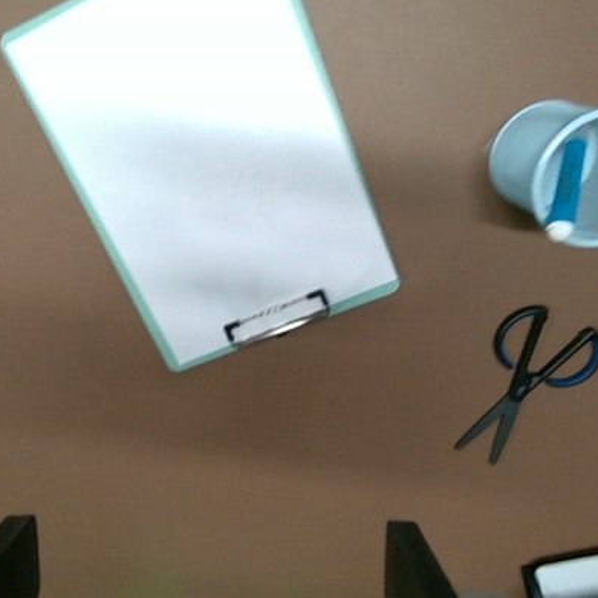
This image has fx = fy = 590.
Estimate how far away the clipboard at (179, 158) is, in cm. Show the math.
Actual size ≈ 22.1 cm
Endpoints: (79, 195), (335, 102)
Apparent size = sqrt((335 - 79)^2 + (195 - 102)^2) = 272 px
Distance from the camera = focal length * actual size / apparent size = 590 * 22.1 / 272 = 47.9 cm
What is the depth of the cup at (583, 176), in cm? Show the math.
Actual size ≈ 8.8 cm
Endpoints: (579, 245), (588, 108)
Apparent size = sqrt((588 - 579)^2 + (245 - 108)^2) = 137 px
Distance from the camera = focal length * actual size / apparent size = 590 * 8.8 / 137 = 37.9 cm
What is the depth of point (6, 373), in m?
0.563
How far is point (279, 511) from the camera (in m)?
0.610
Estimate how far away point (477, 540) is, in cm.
61.1
